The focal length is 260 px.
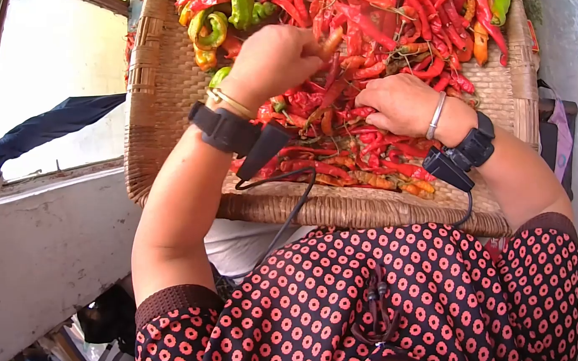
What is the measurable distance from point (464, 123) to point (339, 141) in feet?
0.622

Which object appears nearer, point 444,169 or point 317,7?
point 444,169

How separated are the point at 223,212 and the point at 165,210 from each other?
0.286 ft

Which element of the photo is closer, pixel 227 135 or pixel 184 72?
pixel 227 135

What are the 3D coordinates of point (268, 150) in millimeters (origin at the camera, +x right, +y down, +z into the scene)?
(-22, -31, 268)

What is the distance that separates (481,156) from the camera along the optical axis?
216 mm

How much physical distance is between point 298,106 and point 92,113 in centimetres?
60.8

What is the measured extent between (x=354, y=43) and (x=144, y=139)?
319mm

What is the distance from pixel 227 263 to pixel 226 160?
21.9 centimetres

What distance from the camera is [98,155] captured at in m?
0.661

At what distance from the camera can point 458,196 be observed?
33.8 centimetres

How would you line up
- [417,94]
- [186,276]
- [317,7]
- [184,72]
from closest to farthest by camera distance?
1. [186,276]
2. [417,94]
3. [317,7]
4. [184,72]

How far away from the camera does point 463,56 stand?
288mm

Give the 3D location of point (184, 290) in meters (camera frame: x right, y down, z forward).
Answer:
(-0.091, 0.101, 0.203)

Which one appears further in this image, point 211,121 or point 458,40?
point 458,40

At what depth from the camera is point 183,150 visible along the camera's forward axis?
0.754ft

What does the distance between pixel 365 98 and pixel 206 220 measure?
230 mm

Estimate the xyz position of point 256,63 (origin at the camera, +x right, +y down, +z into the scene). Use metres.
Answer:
(-0.031, -0.112, 0.229)

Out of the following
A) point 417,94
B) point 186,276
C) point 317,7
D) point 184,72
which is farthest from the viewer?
point 184,72

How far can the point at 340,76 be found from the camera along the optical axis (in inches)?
12.63

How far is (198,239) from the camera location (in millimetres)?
253

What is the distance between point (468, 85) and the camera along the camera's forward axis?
294 mm

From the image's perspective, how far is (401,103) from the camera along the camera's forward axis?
0.820 feet
